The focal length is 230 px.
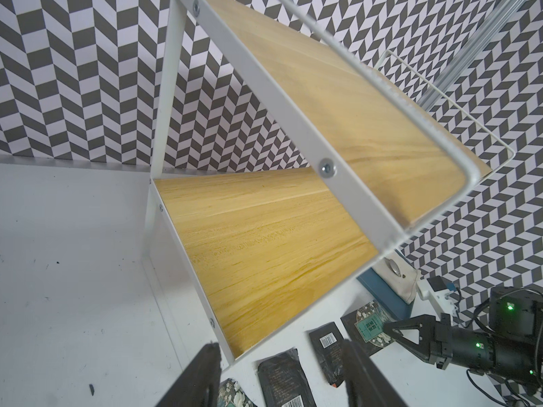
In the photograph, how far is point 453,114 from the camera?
700mm

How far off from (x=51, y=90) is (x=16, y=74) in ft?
0.115

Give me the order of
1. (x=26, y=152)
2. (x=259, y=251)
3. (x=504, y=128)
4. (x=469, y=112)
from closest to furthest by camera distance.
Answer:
(x=259, y=251) → (x=26, y=152) → (x=504, y=128) → (x=469, y=112)

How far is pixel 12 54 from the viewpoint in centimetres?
30.0

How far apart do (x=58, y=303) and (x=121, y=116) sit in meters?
0.298

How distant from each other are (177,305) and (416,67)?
780 millimetres

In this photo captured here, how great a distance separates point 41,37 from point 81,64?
0.044 metres

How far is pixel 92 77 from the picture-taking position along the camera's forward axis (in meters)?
0.355

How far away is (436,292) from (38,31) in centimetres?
72.5

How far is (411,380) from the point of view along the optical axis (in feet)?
1.463

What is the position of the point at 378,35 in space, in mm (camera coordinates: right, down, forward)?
(230, -340, 516)

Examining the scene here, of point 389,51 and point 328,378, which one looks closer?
point 328,378

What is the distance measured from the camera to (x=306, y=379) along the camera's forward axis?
361 mm

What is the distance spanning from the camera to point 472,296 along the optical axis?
26.21 inches

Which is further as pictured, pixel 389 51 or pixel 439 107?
pixel 439 107

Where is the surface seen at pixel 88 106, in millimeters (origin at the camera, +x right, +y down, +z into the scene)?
(-306, -150, 380)

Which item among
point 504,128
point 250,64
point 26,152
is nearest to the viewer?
point 250,64

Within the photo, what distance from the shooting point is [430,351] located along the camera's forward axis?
354 mm

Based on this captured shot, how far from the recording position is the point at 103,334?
0.927 ft

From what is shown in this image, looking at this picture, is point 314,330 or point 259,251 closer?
point 259,251

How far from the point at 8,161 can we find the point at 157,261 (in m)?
0.287

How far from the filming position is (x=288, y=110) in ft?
0.353

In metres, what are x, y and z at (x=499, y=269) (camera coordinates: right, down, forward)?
(0.614, 0.167, 0.619)
